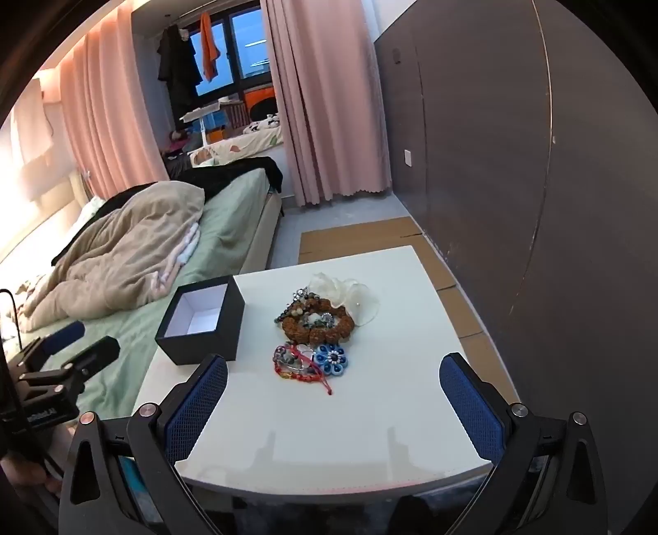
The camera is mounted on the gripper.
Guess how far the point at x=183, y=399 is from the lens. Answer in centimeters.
Roughly 6.9 cm.
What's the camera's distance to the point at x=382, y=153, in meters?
Roughly 1.549 m.
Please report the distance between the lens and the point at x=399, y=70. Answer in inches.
Roughly 37.2 in.
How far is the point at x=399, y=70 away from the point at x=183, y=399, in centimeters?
Roughly 150.6 cm.
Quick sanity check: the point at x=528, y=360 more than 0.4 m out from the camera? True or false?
True.
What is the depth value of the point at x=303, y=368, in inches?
Roughly 10.7 in.
